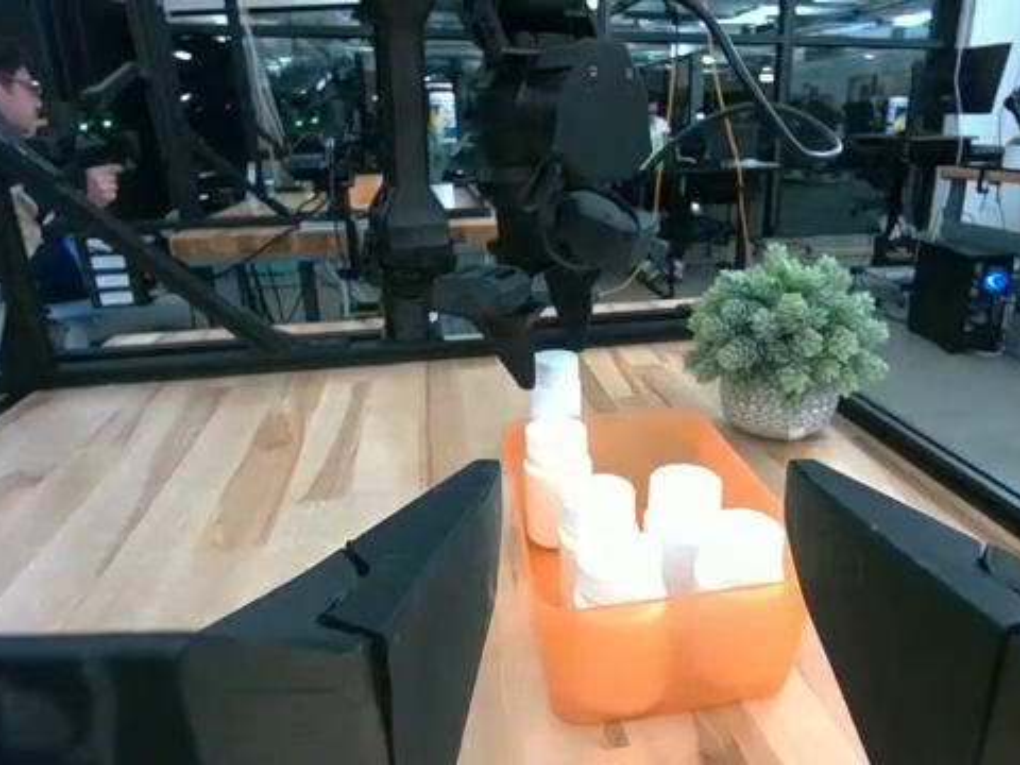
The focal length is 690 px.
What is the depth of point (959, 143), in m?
3.602
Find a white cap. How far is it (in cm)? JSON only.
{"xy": [619, 562], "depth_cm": 30.3}
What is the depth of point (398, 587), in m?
0.066
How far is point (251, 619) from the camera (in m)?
0.060
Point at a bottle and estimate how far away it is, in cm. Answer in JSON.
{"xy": [557, 466], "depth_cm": 39.8}
